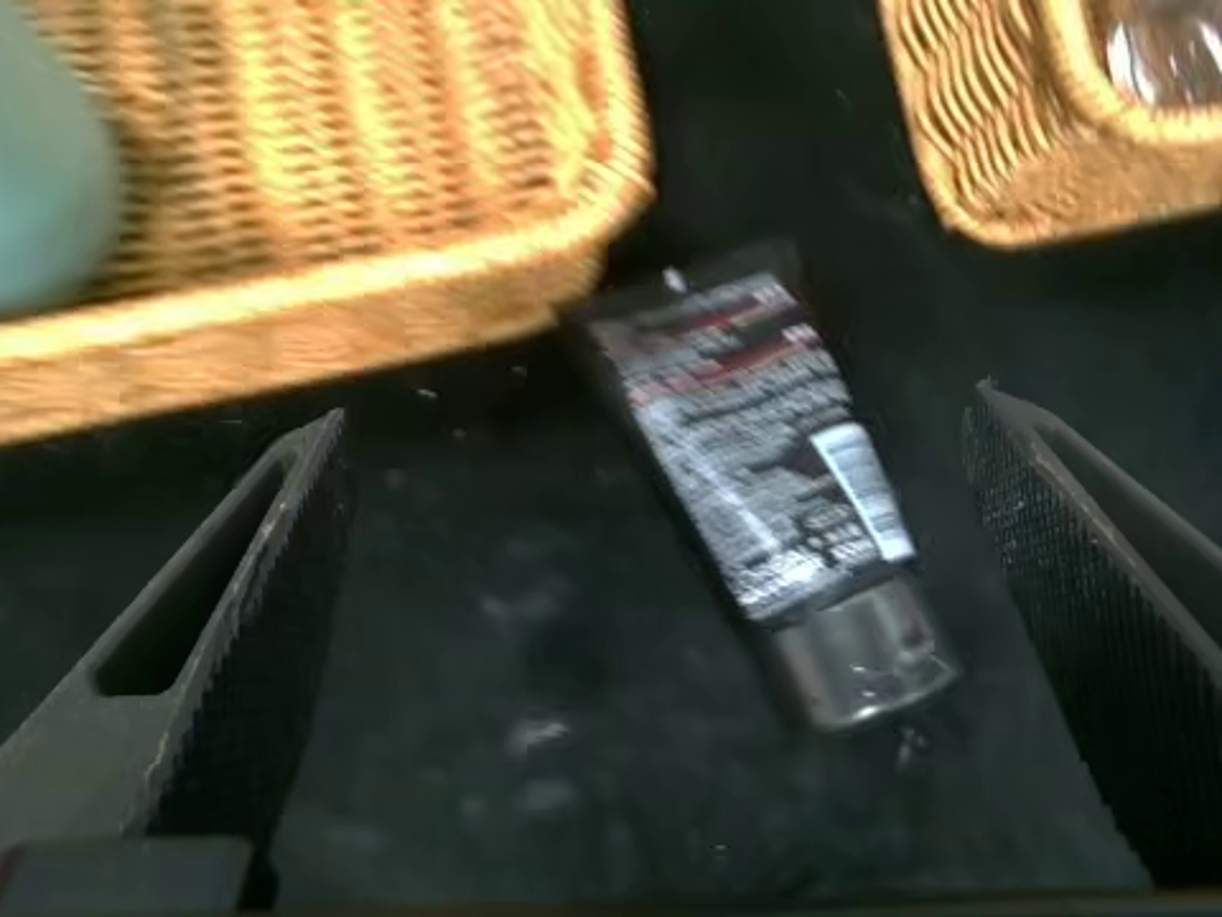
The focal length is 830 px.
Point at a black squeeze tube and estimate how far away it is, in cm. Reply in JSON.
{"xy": [701, 342], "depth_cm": 22.7}
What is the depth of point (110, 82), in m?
0.223
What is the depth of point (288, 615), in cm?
9.6
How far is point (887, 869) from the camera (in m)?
0.228
